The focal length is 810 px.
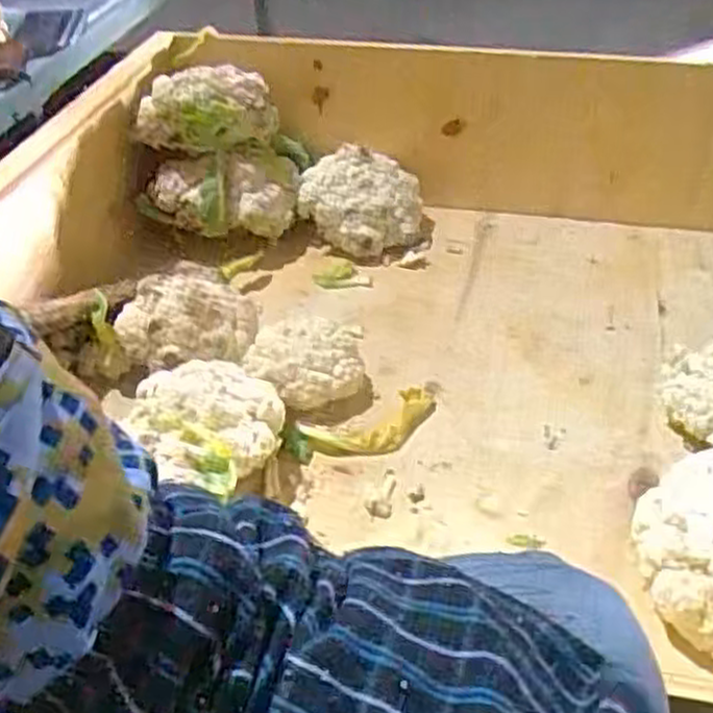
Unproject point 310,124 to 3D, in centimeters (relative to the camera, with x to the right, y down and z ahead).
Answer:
(-7.2, -36.2, 125.4)

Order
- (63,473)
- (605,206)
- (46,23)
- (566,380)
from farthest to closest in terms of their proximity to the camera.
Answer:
(605,206) > (46,23) > (566,380) > (63,473)

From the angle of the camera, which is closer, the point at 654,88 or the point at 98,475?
the point at 98,475

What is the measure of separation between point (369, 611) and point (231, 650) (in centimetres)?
4.8

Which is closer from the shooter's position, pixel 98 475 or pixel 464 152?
pixel 98 475

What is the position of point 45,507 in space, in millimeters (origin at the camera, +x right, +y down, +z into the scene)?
(-86, 42, 231)

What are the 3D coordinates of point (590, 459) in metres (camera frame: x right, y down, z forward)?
(0.266, 0.116, 0.921)

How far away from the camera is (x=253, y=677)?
0.879 ft

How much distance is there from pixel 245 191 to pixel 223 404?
392mm

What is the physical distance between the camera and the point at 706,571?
0.71 m

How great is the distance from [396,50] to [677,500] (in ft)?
2.36

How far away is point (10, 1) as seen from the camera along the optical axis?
45.70 inches

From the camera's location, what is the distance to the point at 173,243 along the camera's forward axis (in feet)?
3.93

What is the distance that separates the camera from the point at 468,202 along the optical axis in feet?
4.28

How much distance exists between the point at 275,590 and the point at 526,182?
3.534 feet

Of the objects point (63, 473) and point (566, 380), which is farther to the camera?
point (566, 380)

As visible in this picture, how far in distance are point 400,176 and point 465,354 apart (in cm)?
32.2

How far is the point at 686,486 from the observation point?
0.77 m

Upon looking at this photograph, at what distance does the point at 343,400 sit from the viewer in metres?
0.98

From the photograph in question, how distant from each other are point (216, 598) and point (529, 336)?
864mm

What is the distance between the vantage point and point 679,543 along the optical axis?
2.396 ft

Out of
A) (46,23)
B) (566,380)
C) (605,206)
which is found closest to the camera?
(566,380)

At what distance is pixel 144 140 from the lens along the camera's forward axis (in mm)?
1126
